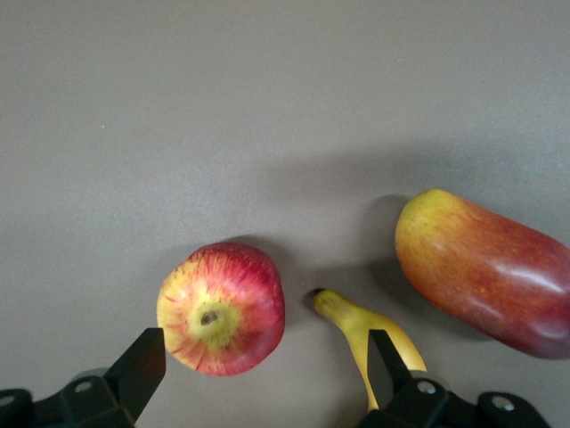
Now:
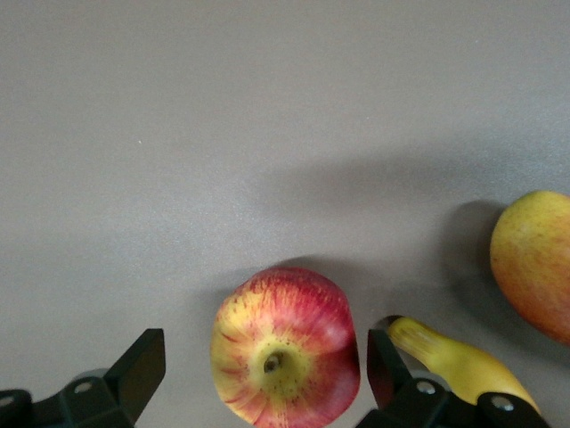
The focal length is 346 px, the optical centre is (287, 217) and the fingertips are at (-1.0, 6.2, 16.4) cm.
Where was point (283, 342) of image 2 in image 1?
[216, 300]
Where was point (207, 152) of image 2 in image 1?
[165, 140]
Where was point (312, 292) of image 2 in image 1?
[238, 258]
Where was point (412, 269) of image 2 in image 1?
[336, 249]
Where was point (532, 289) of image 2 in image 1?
[418, 266]
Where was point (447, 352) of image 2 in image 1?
[357, 318]
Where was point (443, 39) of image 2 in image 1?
[373, 56]
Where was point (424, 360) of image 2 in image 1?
[339, 324]
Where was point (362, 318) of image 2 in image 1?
[293, 290]
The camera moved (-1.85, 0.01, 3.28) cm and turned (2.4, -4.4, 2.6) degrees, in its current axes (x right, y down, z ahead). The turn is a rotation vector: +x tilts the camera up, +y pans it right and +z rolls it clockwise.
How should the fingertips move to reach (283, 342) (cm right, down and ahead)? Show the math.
Same point in image 1: (216, 300)
Lens distortion: small
Without the rotation = (216, 300) rotated by (-2.4, 4.4, -2.6) degrees = (247, 317)
Disparity in x = 247 − 283 = -36 px
Pixels from centre = 247 − 287 = -40 px
Depth = (focal length × move right − pixels from centre × move ahead) / disparity = (346 × (-1.85) − (-40) × 3.28) / (-36) = (-640.1 − (-131.2)) / (-36) = -508.9 / (-36) = 14.1 cm
Right of the camera = (x − centre x) × depth / focal length = (283 − 287) × 14.1 / 346 = -0.2 cm
Down from the camera = (y − centre y) × depth / focal length = (342 − 217) × 14.1 / 346 = 5.1 cm
From the fingertips = (right, down, depth) − fingertips = (-0.2, 5.1, 14.1) − (-1.0, 6.2, 16.4) = (0.8, -1.1, -2.3) cm
Between the fingers? maybe
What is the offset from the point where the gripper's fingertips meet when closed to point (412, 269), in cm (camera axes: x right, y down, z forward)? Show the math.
Same point in image 1: (336, 249)
Lens distortion: small
Without the rotation = (336, 249) rotated by (-2.4, 4.4, -2.6) degrees = (366, 261)
Disparity in x = 366 − 412 = -46 px
Pixels from centre = 366 − 287 = 79 px
Depth = (focal length × move right − pixels from centre × move ahead) / disparity = (346 × (-1.85) − 79 × 3.28) / (-46) = (-640.1 − 259.12) / (-46) = -899.22 / (-46) = 19.5 cm
Right of the camera = (x − centre x) × depth / focal length = (412 − 287) × 19.5 / 346 = 7.0 cm
Down from the camera = (y − centre y) × depth / focal length = (269 − 217) × 19.5 / 346 = 2.9 cm
From the fingertips = (right, down, depth) − fingertips = (7.0, 2.9, 19.5) − (-1.0, 6.2, 16.4) = (8.0, -3.3, 3.1) cm
Between the fingers? no
